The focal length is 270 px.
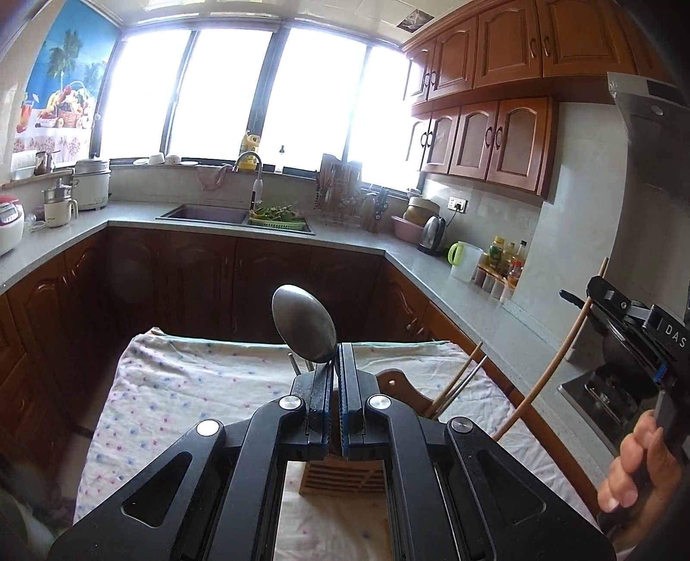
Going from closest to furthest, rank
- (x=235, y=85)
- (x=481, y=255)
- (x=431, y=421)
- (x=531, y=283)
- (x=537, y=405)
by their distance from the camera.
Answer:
(x=431, y=421)
(x=537, y=405)
(x=531, y=283)
(x=481, y=255)
(x=235, y=85)

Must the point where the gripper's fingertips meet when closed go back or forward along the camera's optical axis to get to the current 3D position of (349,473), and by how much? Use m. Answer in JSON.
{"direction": "forward", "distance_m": 0.102}

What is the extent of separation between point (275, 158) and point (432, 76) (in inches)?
45.12

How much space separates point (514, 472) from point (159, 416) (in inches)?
17.02

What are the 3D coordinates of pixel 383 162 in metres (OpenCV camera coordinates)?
(0.387, -0.911, 1.844)

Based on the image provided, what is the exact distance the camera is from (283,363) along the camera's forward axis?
1.623ft

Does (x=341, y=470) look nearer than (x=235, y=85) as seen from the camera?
Yes

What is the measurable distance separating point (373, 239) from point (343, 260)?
30.6cm

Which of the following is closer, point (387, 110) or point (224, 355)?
point (224, 355)

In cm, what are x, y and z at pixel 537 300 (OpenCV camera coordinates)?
(74.2, 6.3, 75.2)

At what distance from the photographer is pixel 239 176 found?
59.15 inches

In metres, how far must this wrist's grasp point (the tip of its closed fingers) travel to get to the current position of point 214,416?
0.325

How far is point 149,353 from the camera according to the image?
40.8 cm

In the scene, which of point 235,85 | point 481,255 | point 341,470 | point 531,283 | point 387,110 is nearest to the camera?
point 341,470

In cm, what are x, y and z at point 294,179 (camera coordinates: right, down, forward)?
(-23.6, -65.5, 159.3)

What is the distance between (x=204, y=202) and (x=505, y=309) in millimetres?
1744

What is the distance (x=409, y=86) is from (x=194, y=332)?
2.052 meters

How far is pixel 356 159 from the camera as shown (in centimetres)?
180.2

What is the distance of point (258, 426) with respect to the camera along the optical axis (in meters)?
0.067

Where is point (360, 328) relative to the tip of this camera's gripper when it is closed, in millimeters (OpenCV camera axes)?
(160, 218, 1350)

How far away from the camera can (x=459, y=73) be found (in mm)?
902

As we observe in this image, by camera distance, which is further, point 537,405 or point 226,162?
point 226,162

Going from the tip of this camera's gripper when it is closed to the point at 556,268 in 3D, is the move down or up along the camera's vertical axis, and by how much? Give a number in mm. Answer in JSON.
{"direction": "up", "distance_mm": 85}

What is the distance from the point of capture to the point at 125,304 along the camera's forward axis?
1122 mm

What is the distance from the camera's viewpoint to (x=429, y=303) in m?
0.910

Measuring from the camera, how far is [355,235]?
1.481m

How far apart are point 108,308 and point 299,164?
60.32 inches
